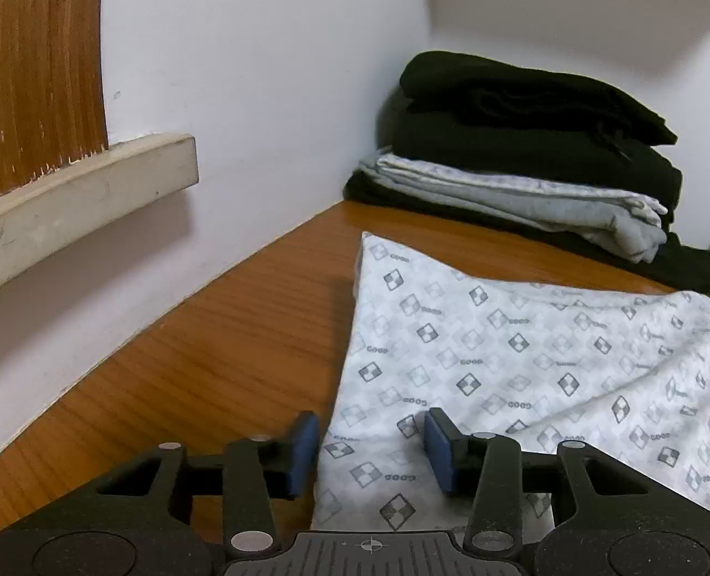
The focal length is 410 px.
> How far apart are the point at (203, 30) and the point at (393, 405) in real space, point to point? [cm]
24.7 centimetres
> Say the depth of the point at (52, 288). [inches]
6.7 inches
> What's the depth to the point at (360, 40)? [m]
0.396 metres
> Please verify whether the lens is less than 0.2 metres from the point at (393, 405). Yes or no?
yes
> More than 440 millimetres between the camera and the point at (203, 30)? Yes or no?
no
